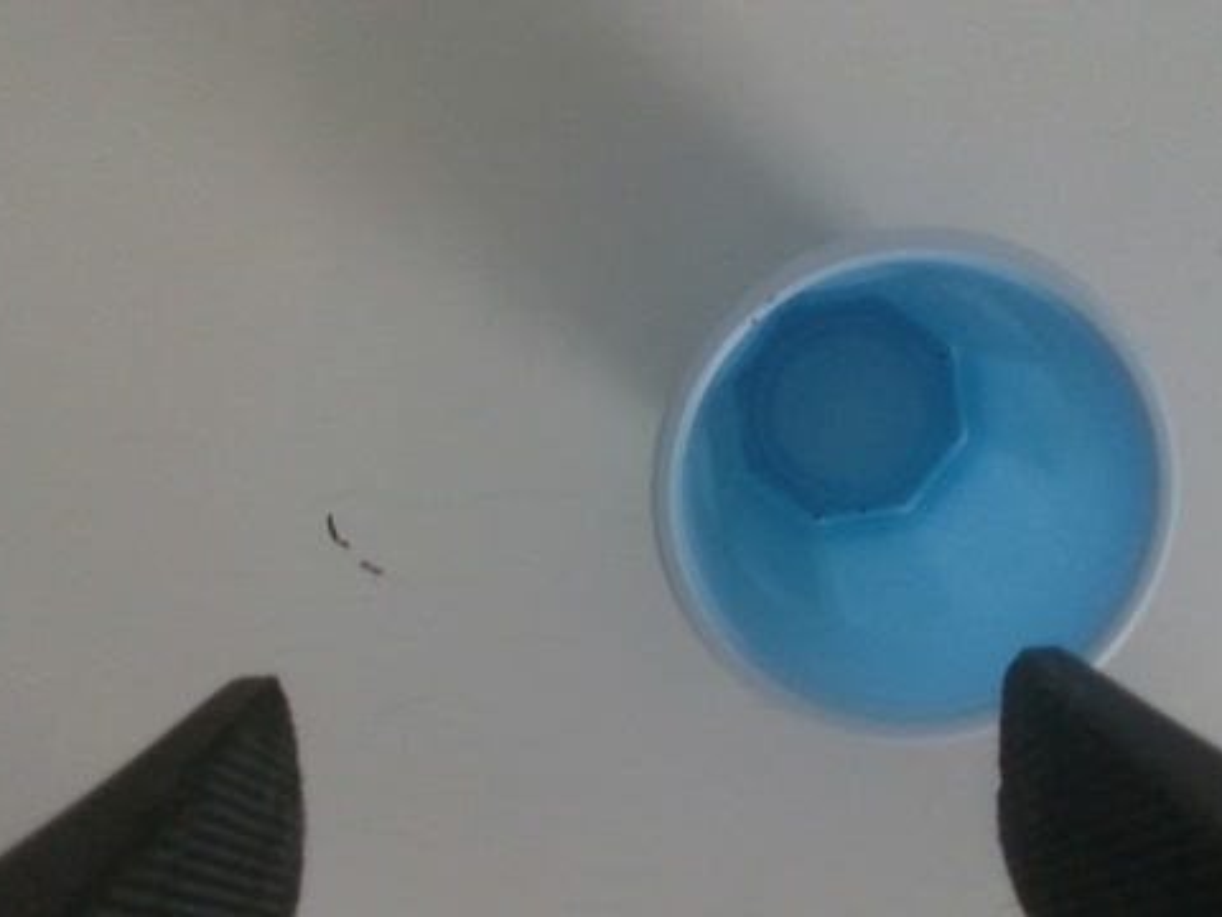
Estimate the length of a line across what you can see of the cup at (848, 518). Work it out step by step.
Real span: about 7.3 cm
Opposite edges: (686, 611), (1133, 357)
Span in the image = sqrt((1133 - 686)^2 + (611 - 357)^2) = 514 px
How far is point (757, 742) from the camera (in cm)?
24.9
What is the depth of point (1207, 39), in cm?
22.1
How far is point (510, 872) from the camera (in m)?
0.26
